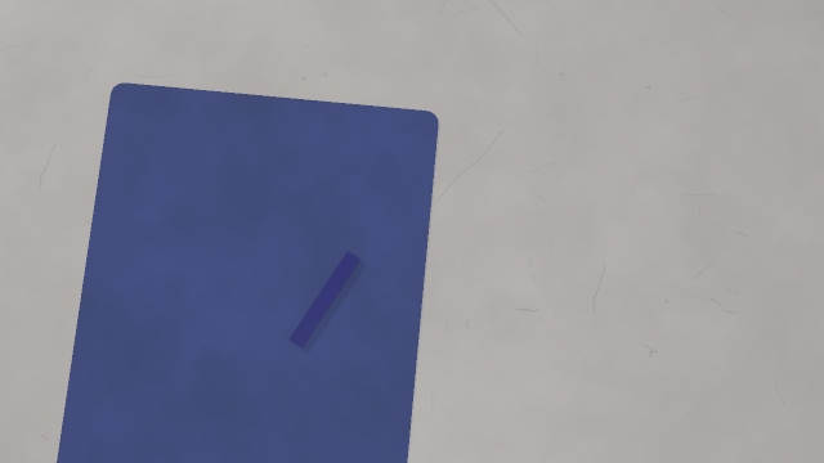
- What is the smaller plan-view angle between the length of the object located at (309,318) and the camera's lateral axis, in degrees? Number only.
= 57
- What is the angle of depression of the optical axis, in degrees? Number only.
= 83
